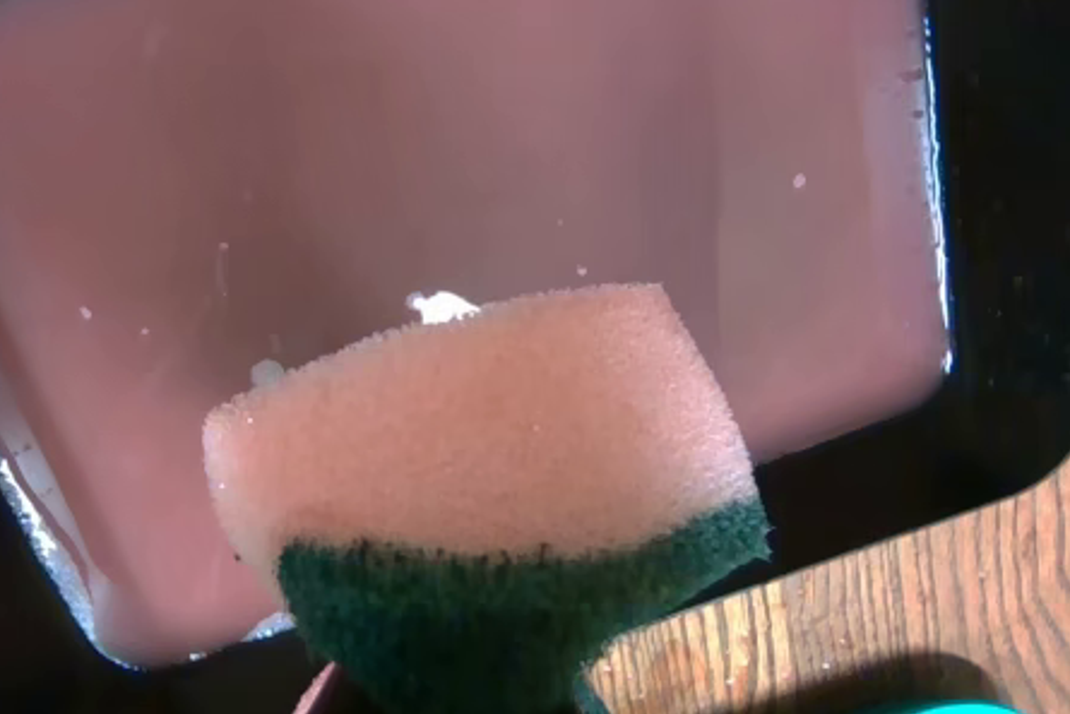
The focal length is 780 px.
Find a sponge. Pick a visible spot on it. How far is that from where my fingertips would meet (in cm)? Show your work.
Where the fingertips would meet: pixel (433, 622), depth ~ 9.5 cm
Sponge: pixel (484, 484), depth ~ 7.0 cm
Ahead = object depth - fingertip depth = 7.0 - 9.5 = -2.5 cm
Right of the fingertips ~ 0.5 cm
Down from the fingertips ~ -2.1 cm
Straight-line distance = sqrt(ahead**2 + right**2 + down**2) = sqrt((-2.5)**2 + 0.5**2 + (-2.1)**2) = 3.3 cm
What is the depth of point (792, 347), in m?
0.213
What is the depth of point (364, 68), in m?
0.177
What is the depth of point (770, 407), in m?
0.217
